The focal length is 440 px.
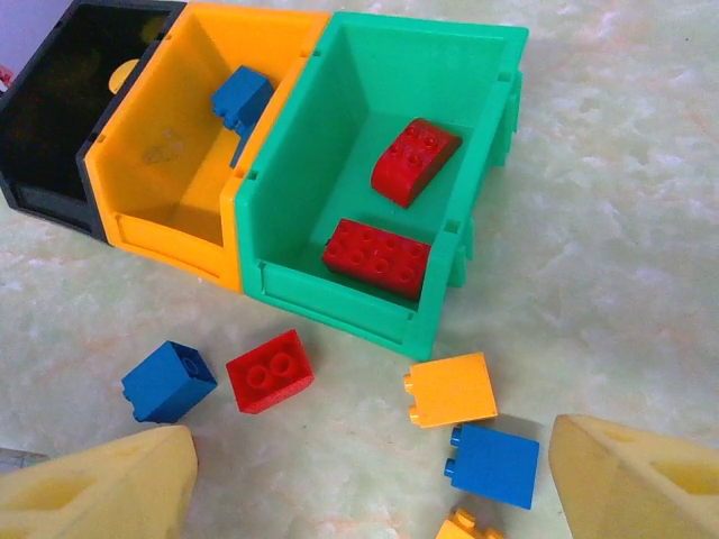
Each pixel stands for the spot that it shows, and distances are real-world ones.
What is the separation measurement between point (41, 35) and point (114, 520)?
26.63 inches

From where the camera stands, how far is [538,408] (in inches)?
9.25

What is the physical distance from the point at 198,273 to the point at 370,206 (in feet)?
0.402

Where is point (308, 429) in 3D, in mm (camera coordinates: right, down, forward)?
(-33, 95, 262)

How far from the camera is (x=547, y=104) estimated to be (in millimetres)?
301

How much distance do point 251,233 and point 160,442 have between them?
172mm

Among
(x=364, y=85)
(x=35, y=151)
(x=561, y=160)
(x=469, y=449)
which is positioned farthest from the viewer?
(x=35, y=151)

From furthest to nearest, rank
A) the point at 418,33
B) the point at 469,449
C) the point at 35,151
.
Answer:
1. the point at 35,151
2. the point at 418,33
3. the point at 469,449

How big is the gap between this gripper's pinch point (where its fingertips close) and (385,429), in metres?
0.168

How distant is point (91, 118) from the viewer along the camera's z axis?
38.6cm

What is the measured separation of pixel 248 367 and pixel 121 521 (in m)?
0.200

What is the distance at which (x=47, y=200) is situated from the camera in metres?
0.336

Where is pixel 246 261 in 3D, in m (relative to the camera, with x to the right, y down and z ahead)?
(-0.067, -0.005, 0.254)

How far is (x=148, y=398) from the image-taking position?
260 millimetres

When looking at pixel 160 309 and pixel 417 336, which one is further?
pixel 160 309

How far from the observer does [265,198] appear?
0.245 m

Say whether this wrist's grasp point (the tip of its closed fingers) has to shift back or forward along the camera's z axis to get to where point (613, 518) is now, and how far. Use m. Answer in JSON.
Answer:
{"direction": "back", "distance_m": 0.022}

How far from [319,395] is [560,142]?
8.93 inches

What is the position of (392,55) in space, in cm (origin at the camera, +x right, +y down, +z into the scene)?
(1.9, -13.5, 27.3)

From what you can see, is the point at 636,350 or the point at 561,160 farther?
the point at 561,160

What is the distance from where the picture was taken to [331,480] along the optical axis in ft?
0.813

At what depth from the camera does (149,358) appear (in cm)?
27.0

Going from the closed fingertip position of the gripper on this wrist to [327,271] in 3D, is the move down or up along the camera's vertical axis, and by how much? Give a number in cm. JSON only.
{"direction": "up", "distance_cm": 3.6}

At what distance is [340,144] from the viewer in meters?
0.307

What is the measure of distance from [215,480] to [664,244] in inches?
11.82

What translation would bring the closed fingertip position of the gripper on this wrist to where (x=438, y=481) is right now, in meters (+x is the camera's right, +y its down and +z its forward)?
(0.039, 0.077, 0.141)

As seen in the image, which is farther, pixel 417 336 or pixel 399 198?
pixel 399 198
